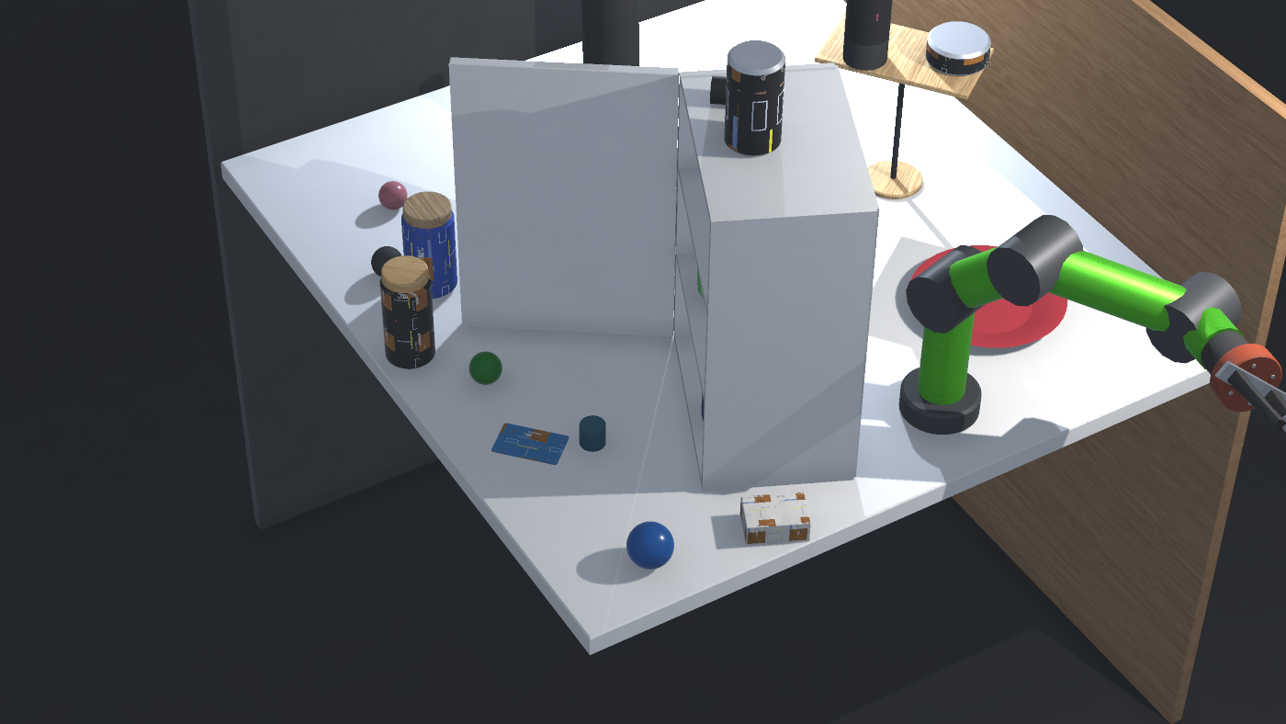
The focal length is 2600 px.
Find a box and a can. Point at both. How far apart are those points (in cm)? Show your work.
Box: at (774, 518), depth ≈ 310.6 cm
Can: at (754, 97), depth ≈ 293.1 cm
Offset in the image plane ≈ 48.6 cm
Depth offset = 310.6 − 293.1 = 17.5 cm
Total distance = √(offset in the image plane² + depth offset²) = √(48.6² + 17.5²) = 51.7 cm
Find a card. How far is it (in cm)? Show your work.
Position in the image: (530, 444)
Edges: (498, 437), (562, 450)
Apparent size = √((562 − 498)² + (450 − 437)²) = 65 px
Physical size ≈ 8.4 cm
Distance from the camera = focal length × physical size ÷ apparent size = 2600 × 8.4 ÷ 65 = 336.0 cm
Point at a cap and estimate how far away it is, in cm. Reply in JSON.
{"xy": [592, 433], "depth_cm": 321.3}
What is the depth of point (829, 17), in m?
3.94
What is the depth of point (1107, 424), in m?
3.31
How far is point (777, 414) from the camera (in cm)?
311.2
